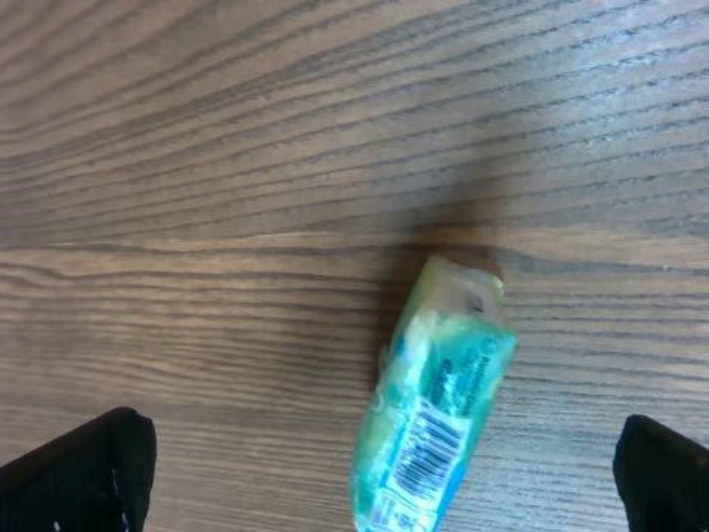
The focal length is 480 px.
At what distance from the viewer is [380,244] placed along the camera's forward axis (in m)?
0.17

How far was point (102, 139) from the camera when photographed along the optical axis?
19.8 centimetres

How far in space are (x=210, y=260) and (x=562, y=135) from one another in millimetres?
137

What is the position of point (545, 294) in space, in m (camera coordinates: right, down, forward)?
(0.064, 0.010, 0.158)

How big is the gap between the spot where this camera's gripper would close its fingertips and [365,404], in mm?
95

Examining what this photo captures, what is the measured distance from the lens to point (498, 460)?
0.18 meters

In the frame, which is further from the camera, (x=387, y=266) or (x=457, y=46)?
(x=387, y=266)

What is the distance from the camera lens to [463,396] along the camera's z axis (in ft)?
0.40

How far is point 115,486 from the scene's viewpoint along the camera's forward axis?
8.9 centimetres

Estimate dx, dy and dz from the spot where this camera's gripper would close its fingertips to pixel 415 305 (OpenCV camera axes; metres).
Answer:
(0.013, -0.023, 0.037)

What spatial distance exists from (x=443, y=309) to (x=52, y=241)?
183 millimetres

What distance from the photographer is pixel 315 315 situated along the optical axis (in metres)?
0.19

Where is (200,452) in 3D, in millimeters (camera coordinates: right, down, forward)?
(-69, 84, 218)

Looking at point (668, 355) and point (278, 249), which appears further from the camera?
point (278, 249)

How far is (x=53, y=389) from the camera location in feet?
0.77

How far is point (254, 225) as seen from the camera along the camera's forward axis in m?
0.18

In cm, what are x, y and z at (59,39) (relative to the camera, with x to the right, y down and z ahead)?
(-11.6, -9.0, 19.4)

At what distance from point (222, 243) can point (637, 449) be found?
15.4 cm

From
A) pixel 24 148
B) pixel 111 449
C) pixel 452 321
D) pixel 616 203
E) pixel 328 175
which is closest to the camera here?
pixel 111 449

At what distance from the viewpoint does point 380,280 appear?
0.574 feet

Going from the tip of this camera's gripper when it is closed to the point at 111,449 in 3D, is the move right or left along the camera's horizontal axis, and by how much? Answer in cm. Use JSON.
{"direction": "left", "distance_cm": 4.7}

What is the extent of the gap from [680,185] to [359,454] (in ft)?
0.41

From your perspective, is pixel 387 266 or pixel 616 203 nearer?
pixel 616 203

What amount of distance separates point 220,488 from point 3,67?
0.662ft

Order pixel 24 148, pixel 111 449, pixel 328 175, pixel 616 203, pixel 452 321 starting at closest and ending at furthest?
1. pixel 111 449
2. pixel 452 321
3. pixel 616 203
4. pixel 328 175
5. pixel 24 148

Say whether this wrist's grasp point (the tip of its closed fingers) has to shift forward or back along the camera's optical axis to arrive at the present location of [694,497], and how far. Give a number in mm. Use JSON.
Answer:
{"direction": "back", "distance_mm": 25}

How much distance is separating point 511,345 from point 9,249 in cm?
22.5
